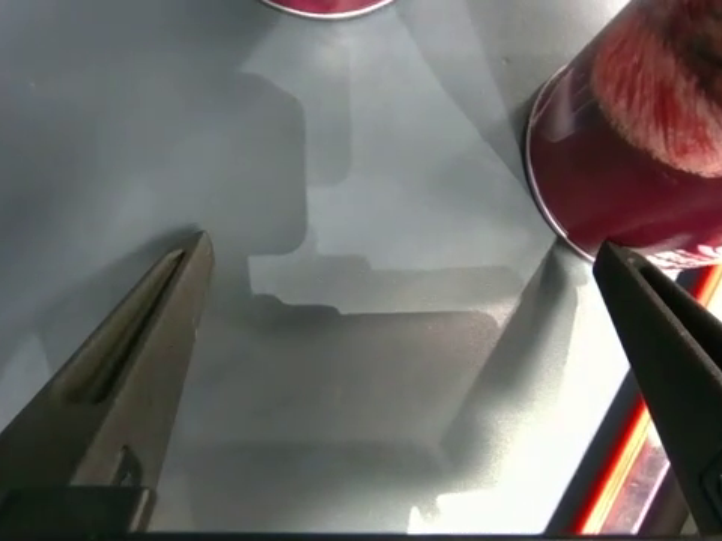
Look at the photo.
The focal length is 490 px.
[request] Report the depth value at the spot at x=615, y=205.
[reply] 11.6 cm
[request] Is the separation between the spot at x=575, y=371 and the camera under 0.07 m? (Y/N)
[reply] N
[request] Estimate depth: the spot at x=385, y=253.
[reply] 13.5 cm
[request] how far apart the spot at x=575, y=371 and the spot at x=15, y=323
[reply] 14.8 cm
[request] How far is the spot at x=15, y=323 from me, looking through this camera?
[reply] 12.4 cm
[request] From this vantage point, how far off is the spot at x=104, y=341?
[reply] 9.0 cm
